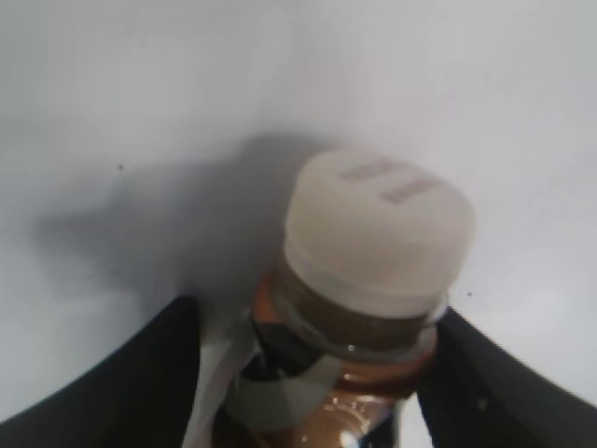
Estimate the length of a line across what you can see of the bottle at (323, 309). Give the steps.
Real span ≈ 3.6 cm
Edge pixels: (259, 288), (435, 347)
Apparent span = √((435 − 259)² + (347 − 288)²) = 186 px
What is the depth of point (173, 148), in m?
0.096
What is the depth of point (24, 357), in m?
0.122
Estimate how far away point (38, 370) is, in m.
0.125
